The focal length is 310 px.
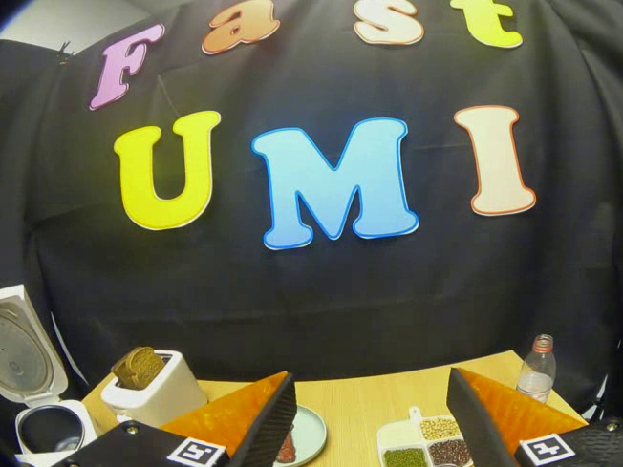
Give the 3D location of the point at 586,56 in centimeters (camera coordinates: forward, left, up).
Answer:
(52.5, -84.3, 70.3)

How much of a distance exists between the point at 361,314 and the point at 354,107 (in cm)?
53.2

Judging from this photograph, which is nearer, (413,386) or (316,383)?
(413,386)

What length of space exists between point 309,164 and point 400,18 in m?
0.581

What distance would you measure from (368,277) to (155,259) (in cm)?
51.6

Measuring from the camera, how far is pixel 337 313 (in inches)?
25.80

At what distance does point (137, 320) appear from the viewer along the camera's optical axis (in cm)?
70.3

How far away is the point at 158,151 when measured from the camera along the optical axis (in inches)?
26.63

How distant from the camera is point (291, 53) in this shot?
2.160 ft

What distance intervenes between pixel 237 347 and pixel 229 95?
68.5 centimetres

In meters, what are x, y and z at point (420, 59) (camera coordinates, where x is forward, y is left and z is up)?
(0.632, -0.252, 0.512)

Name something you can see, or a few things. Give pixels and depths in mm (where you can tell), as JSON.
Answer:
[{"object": "plastic bottle", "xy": [538, 370], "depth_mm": 320}, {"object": "small plate", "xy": [305, 439], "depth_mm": 429}, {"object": "white rice cooker", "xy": [42, 426]}, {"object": "white toaster", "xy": [152, 392], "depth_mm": 405}, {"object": "wooden table", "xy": [367, 417], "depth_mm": 476}]

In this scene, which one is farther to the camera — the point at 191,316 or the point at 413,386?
the point at 191,316

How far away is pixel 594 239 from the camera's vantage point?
545 mm

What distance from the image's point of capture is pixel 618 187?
0.522 metres

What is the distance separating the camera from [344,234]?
64.7 cm

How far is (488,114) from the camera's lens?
1.993 ft

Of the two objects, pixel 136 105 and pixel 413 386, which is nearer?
pixel 413 386
